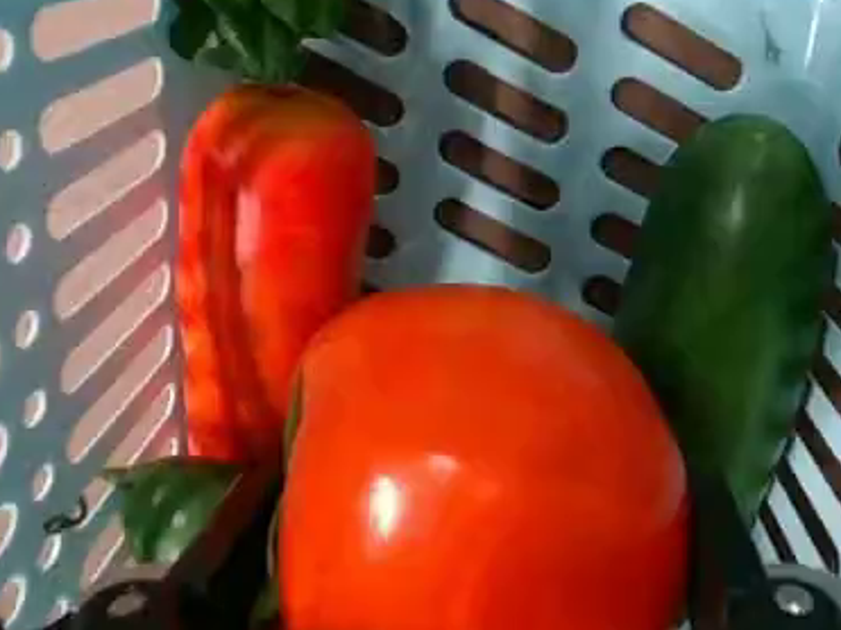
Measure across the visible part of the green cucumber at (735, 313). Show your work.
Actual span ≈ 4.7 cm
Edge pixels: (624, 279), (819, 339)
Span in the image = √((819 - 624)² + (339 - 279)²) = 204 px
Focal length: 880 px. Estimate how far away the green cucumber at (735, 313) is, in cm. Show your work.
Depth = focal length · actual span / span in the image = 880 · 4.7 / 204 = 20.3 cm
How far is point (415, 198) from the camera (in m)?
0.22
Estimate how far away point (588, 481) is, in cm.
11.6
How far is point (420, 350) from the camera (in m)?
0.12
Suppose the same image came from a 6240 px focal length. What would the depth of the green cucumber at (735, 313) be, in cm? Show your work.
Depth = focal length · actual span / span in the image = 6240 · 4.7 / 204 = 143.8 cm
